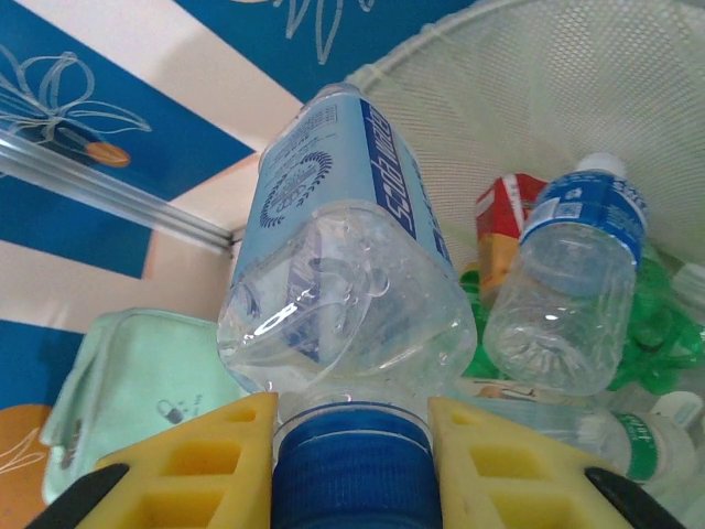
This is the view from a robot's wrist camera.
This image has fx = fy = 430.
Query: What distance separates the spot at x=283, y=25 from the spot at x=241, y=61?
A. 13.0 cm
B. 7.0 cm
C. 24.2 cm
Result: B
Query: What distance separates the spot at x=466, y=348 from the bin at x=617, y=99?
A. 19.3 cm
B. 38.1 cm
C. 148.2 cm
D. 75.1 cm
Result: A
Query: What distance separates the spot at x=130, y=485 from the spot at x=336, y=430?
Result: 3.2 cm
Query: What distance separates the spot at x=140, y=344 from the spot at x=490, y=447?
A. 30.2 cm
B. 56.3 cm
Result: B
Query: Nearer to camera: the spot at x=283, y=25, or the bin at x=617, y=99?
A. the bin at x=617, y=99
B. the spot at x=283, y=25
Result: A
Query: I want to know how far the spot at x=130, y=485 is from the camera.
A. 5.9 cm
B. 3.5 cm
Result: A
